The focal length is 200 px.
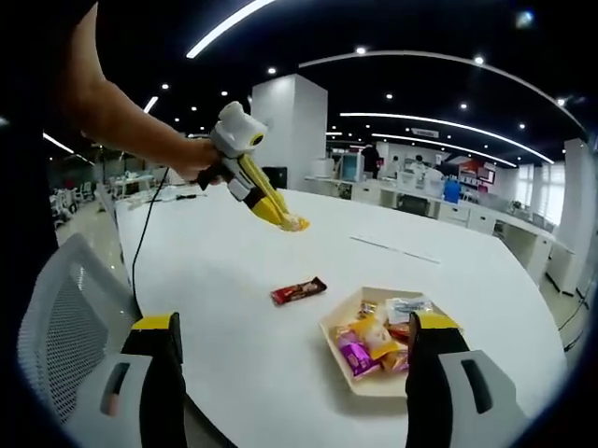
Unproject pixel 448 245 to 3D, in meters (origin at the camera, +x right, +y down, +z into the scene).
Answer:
(0.559, 0.065, 0.560)

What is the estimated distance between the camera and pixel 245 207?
36.43 inches

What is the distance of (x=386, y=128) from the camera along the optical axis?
5.13 meters

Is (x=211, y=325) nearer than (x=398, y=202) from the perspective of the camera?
Yes

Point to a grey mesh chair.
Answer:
(61, 326)

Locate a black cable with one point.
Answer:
[140,243]

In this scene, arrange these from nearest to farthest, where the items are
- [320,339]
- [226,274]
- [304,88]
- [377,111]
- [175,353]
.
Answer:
[175,353] < [320,339] < [226,274] < [304,88] < [377,111]

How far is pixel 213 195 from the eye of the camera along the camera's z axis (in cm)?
123.9

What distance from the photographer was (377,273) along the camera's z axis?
0.41m

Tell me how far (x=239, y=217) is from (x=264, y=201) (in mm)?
509

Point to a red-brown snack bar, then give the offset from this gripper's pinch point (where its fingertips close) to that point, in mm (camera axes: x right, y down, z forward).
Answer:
(299, 291), offset (-4, 54, 199)

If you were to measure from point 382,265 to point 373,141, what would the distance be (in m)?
6.23

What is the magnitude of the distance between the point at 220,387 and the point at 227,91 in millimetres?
4875

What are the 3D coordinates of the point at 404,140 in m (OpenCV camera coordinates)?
(3.516, -2.832, 5.207)

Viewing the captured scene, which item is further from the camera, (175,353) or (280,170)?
(280,170)

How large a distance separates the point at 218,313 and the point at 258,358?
0.11m

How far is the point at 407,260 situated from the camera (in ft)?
1.53

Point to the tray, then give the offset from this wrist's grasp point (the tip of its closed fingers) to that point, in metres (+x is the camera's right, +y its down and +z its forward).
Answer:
[329,338], offset (0.031, 0.081, 0.087)

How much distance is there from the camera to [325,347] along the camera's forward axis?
8.83 inches

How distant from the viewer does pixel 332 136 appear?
18.700ft

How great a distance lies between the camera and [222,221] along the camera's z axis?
2.348 ft
